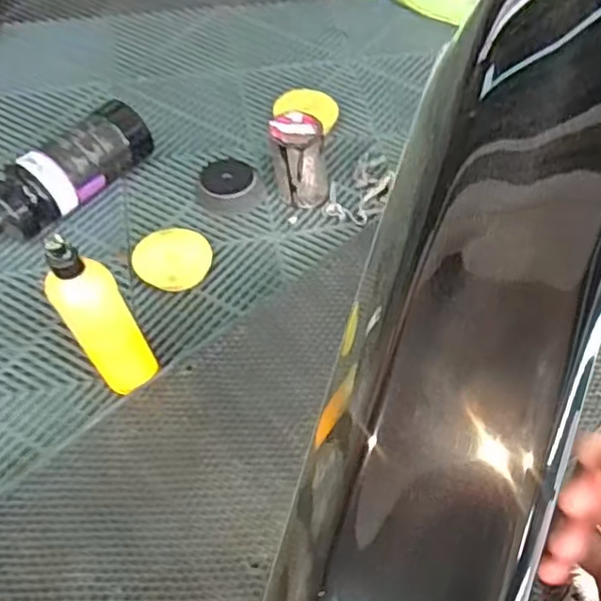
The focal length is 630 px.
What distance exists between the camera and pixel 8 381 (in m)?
0.87

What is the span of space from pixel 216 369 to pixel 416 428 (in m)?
0.62

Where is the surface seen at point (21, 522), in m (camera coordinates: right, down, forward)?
(-0.287, 0.246, 0.717)

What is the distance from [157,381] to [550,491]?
2.239 feet

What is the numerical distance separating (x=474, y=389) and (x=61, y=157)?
0.91 meters

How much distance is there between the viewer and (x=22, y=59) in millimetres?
1321

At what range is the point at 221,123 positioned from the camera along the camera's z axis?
1159mm

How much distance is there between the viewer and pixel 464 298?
0.707 feet

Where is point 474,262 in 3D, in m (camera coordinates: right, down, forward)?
(0.062, -0.012, 0.220)

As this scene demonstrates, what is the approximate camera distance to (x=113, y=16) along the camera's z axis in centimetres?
140.8

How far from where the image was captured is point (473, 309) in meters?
0.21

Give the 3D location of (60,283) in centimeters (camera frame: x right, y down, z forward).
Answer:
(-21.8, -0.1, 70.7)

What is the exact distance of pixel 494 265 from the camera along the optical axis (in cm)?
21.5

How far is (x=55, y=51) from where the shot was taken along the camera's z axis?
4.400 feet

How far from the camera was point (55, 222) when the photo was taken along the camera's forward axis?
100.2cm
